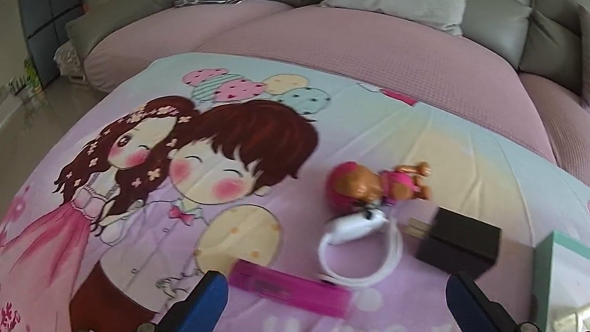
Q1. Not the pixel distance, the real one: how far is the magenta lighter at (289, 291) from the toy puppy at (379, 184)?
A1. They're about 0.092 m apart.

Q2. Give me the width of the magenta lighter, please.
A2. The magenta lighter: about 0.019 m.

